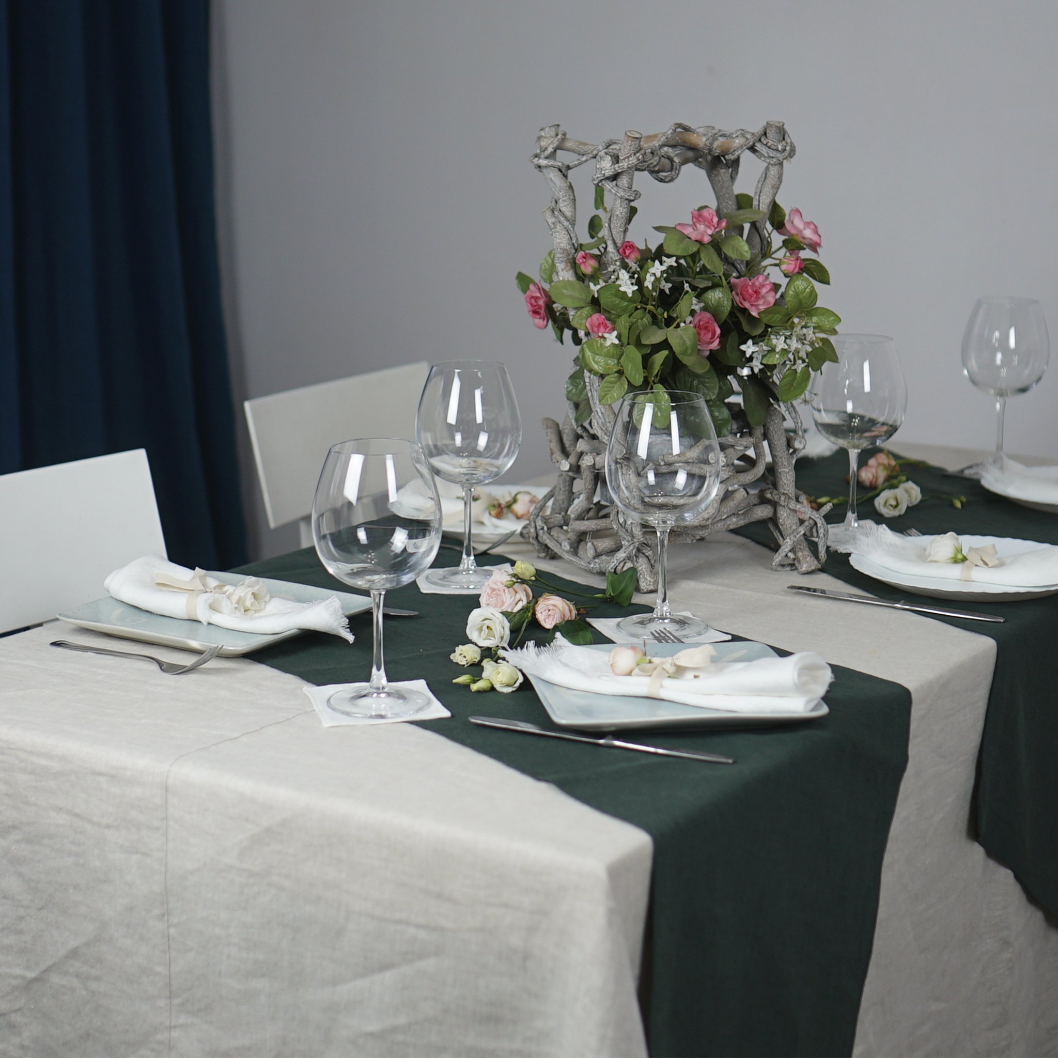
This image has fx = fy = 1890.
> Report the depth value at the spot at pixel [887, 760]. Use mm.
about 1489 millimetres
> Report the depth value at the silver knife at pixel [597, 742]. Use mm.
about 1400 millimetres
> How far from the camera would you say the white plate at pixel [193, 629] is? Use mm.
about 1643 millimetres
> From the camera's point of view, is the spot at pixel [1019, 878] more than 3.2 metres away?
no
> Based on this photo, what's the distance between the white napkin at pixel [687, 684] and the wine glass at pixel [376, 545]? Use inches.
about 10.3 inches
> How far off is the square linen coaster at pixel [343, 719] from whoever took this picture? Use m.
about 1.442 metres
